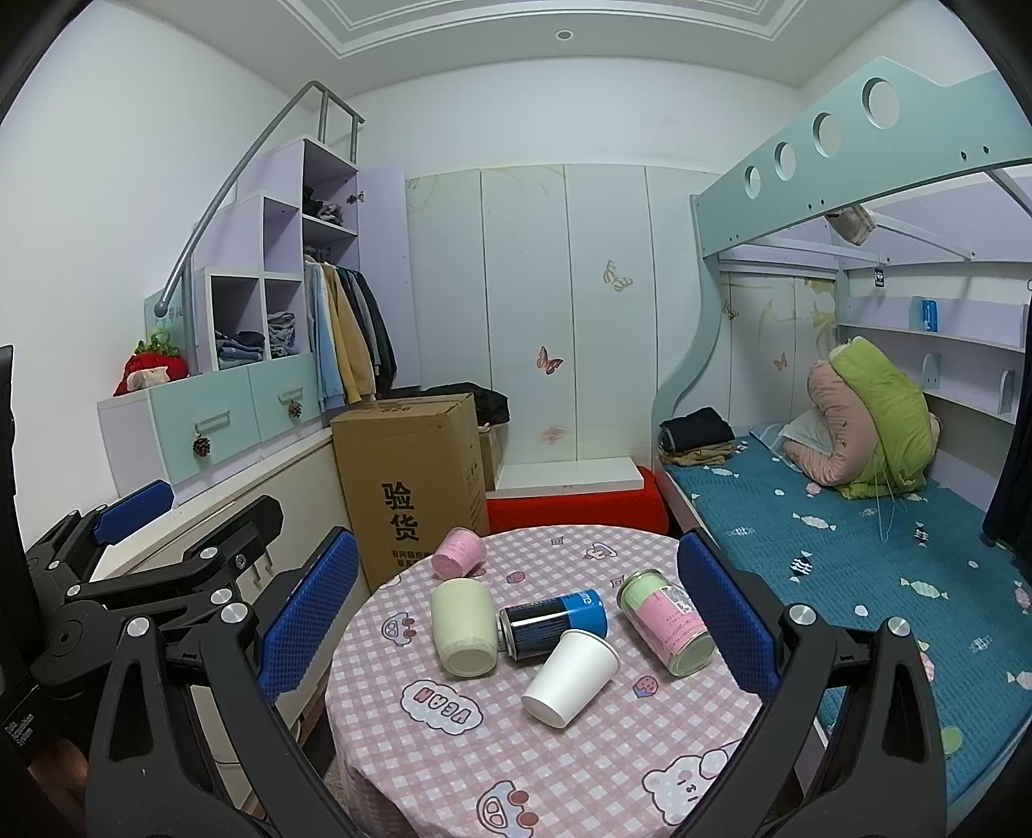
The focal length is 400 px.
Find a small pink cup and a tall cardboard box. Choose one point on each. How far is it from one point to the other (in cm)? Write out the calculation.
Small pink cup: pixel (458, 553), depth ≈ 54.9 cm
Tall cardboard box: pixel (413, 477), depth ≈ 121.0 cm
Offset in the image plane ≈ 23.5 cm
Depth offset = 121.0 − 54.9 = 66.1 cm
Distance = √(offset in the image plane² + depth offset²) = √(23.5² + 66.1²) = 70.2 cm
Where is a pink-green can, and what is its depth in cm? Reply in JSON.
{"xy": [666, 622], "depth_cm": 34.9}
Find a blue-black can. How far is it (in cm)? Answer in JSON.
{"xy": [553, 622], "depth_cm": 37.9}
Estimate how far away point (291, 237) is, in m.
1.193
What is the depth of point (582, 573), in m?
0.548
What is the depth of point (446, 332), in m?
1.799
